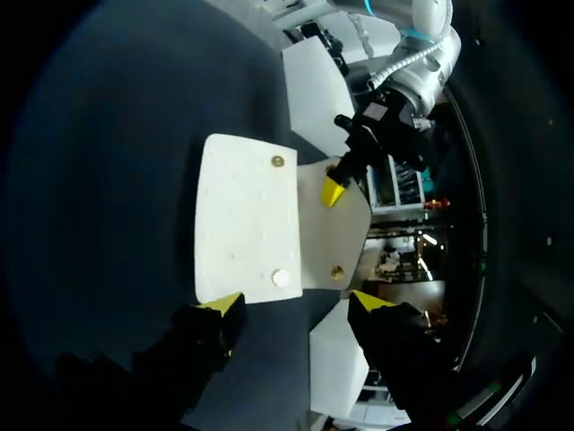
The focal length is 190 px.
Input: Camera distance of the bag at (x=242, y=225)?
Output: About 195 mm
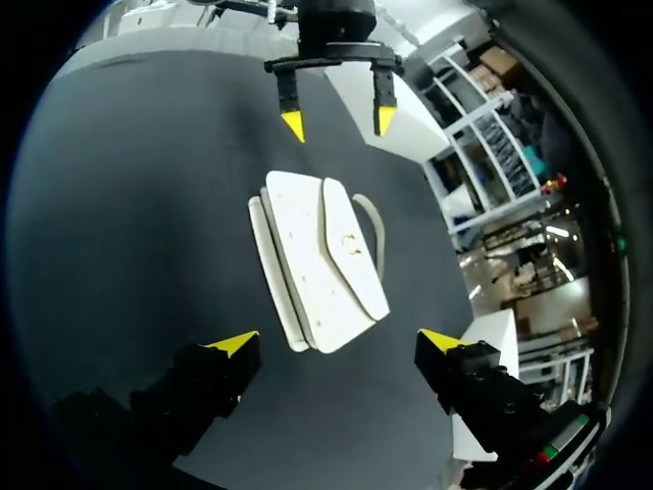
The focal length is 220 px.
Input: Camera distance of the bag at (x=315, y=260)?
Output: About 221 mm
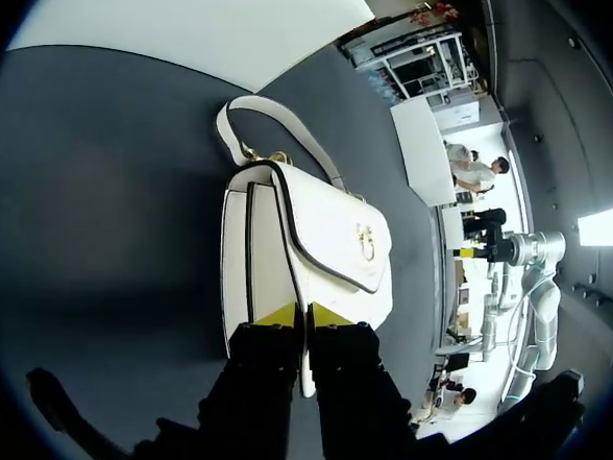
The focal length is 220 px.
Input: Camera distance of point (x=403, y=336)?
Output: About 456 mm
